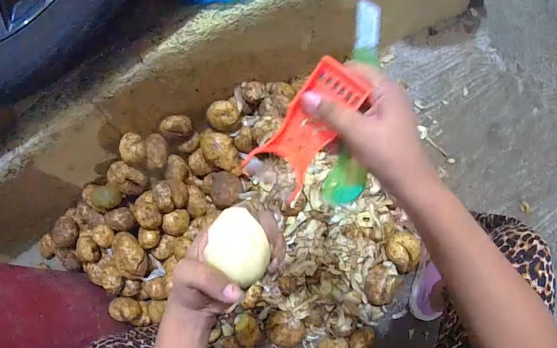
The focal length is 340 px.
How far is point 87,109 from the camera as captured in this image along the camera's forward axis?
0.544 m

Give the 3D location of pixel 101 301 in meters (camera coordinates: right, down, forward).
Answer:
(-0.410, 0.289, 0.660)

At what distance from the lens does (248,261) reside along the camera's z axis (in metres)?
0.252

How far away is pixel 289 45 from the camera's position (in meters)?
0.689

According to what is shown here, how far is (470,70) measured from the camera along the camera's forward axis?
2.512ft

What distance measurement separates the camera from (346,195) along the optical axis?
0.687 meters

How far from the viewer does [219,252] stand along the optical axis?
0.833ft

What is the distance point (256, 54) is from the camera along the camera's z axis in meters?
0.679

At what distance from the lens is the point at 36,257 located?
2.572ft

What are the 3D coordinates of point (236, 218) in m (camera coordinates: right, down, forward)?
(-0.032, 0.034, 0.254)

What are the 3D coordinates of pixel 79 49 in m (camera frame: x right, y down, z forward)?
(-0.319, -0.218, 0.461)

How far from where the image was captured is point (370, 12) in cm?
27.3
